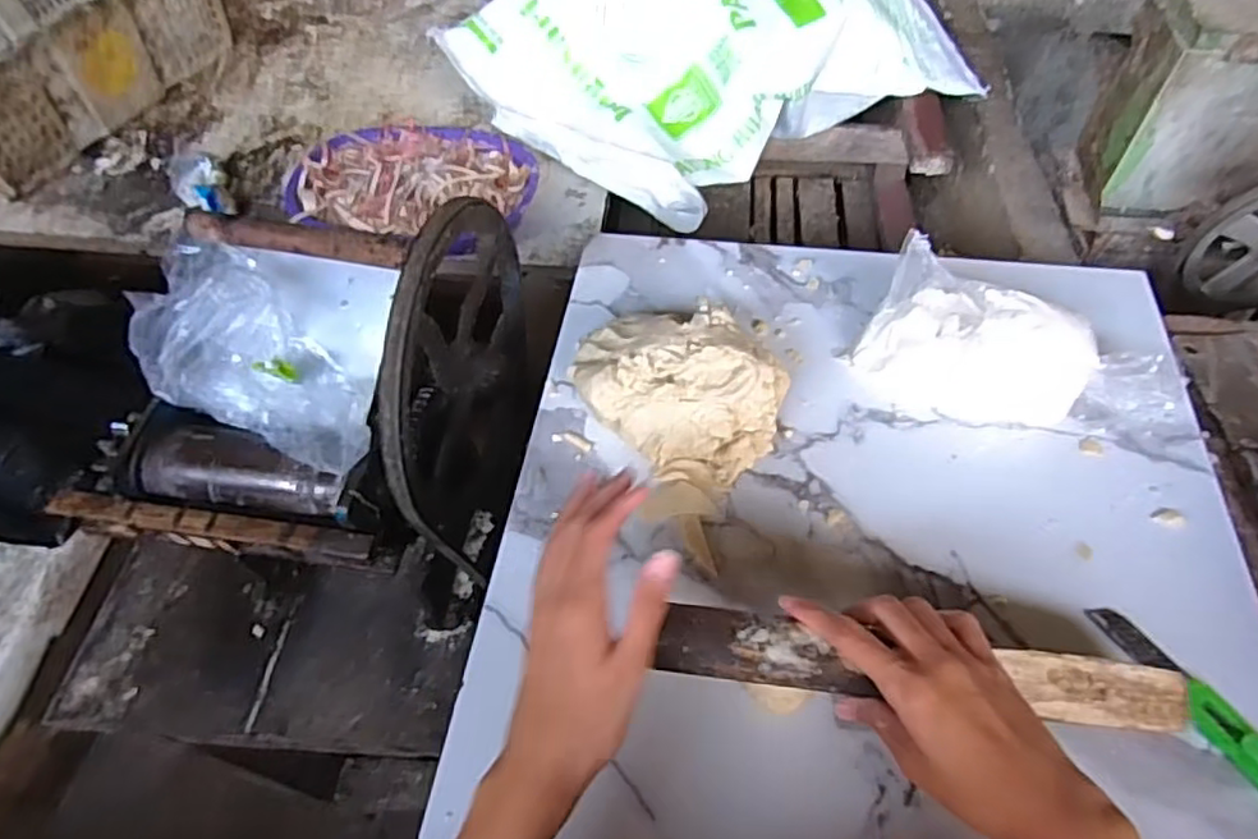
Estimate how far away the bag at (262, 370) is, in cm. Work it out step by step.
Edge pixels: (128, 332), (377, 375)
Actual size ~ 17.9 cm
Size in pixels = sqrt((377 - 128)**2 + (375 - 332)**2) = 253 px
Focal length ~ 760 px
Depth = focal length * actual size / size in pixels = 760 * 17.9 / 253 = 53.8 cm
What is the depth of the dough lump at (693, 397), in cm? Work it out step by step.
Edge pixels: (572, 381), (790, 381)
Actual size ~ 15.9 cm
Size in pixels = 790 - 572 = 218 px
Depth = focal length * actual size / size in pixels = 760 * 15.9 / 218 = 55.4 cm
